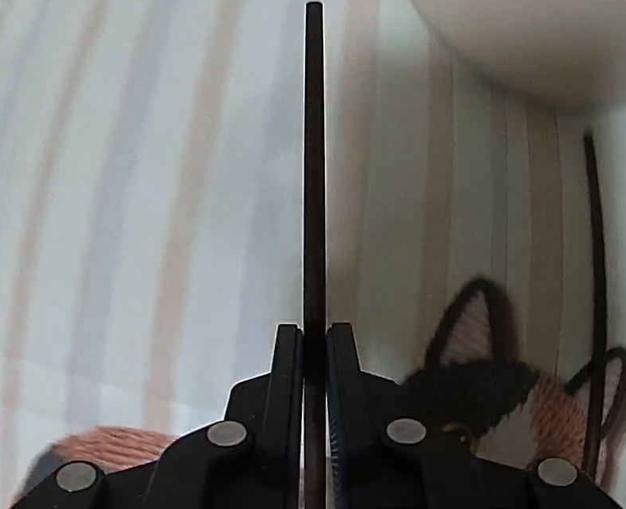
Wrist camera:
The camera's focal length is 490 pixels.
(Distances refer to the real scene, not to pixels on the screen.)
From the spot at pixel (371,366) to the spot at pixel (303,33) it is 139 millimetres.
From the spot at pixel (280,155) to the spot at pixel (270,343) it is 71 millimetres.
The spot at pixel (70,362) is at a depth of 180 millimetres.
The estimated depth of the spot at pixel (270,343) from the camera is 174 millimetres.
Depth comparison of the spot at pixel (371,366) and the spot at pixel (303,33): the farther is the spot at pixel (303,33).
Measured from the camera, the spot at pixel (280,155) is 185 millimetres away.
